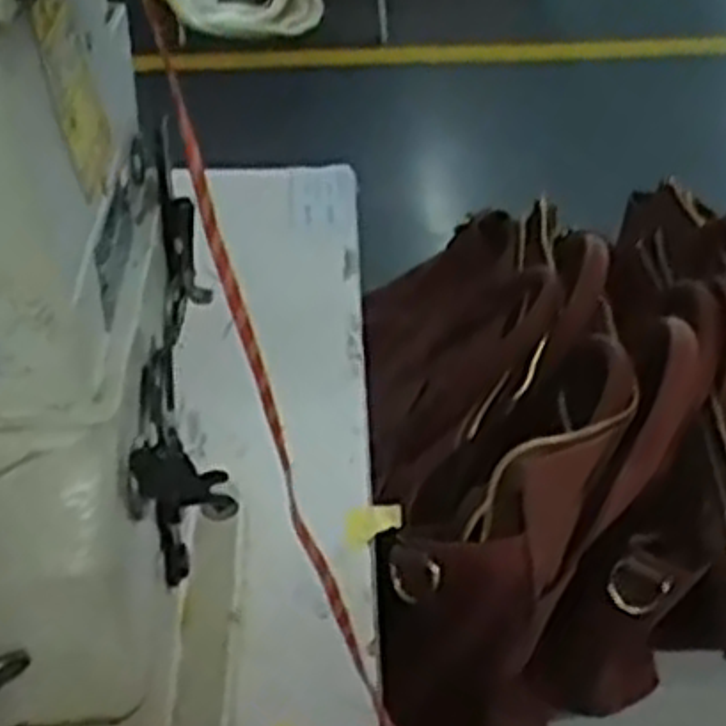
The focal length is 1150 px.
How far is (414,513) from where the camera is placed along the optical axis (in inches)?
23.69

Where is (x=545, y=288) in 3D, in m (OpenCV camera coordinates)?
(0.106, -0.043, 0.664)

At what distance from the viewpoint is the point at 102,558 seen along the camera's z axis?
317mm

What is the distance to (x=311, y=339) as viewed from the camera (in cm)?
62.4

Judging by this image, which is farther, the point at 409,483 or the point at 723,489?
the point at 409,483

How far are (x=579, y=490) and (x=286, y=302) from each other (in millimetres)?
205

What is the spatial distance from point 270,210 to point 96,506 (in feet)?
1.337

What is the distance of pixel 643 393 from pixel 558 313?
0.312ft

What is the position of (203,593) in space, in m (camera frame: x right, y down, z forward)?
(-0.061, 0.088, 0.439)

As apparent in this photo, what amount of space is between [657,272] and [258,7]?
0.505 metres

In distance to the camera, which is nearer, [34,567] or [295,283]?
[34,567]

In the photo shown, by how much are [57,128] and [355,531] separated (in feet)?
0.823

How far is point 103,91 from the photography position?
1.114 feet

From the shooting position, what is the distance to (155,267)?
0.390m

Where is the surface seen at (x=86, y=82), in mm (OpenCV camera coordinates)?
(-78, -79, 328)

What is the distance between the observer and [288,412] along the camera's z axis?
578 mm

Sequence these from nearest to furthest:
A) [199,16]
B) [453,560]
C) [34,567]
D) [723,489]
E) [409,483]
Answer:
1. [199,16]
2. [34,567]
3. [453,560]
4. [723,489]
5. [409,483]

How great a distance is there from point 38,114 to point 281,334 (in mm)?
348

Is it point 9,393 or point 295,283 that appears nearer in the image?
point 9,393

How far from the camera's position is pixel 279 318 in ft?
2.103

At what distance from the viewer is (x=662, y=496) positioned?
62.0 cm

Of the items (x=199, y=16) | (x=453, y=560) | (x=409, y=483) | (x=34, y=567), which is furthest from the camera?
(x=409, y=483)

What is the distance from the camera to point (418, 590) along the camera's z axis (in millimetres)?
527
